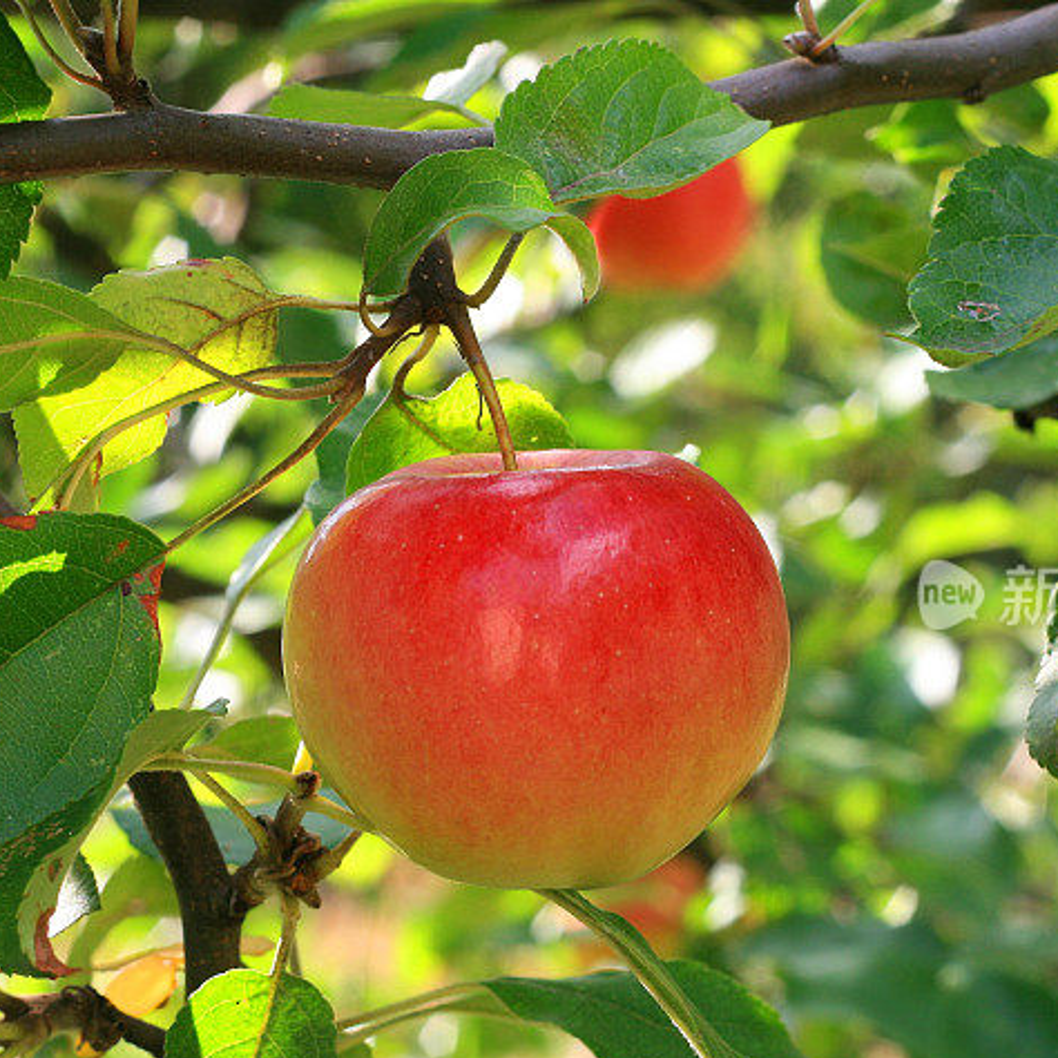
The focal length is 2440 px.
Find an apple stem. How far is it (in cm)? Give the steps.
Pixel: (483, 380)
Edge pixels: (456, 304), (516, 469)
Size in pixels = sqrt((516 - 456)^2 + (469 - 304)^2) = 176 px
True size ≈ 2.5 cm
Depth = focal length * true size / size in pixels = 2440 * 2.5 / 176 = 34.7 cm
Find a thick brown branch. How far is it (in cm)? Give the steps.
Pixel: (193, 873)
Edge pixels: (159, 773), (222, 972)
Size in pixels = sqrt((222 - 159)^2 + (972 - 773)^2) = 209 px
True size ≈ 3.2 cm
Depth = focal length * true size / size in pixels = 2440 * 3.2 / 209 = 37.4 cm
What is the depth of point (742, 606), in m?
0.34
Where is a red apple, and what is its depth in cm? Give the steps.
Pixel: (539, 661)
Edge pixels: (284, 670), (784, 652)
Size in pixels = sqrt((784 - 284)^2 + (670 - 652)^2) = 500 px
True size ≈ 6.9 cm
Depth = focal length * true size / size in pixels = 2440 * 6.9 / 500 = 33.7 cm
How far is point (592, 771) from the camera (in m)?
0.33
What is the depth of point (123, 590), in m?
0.34
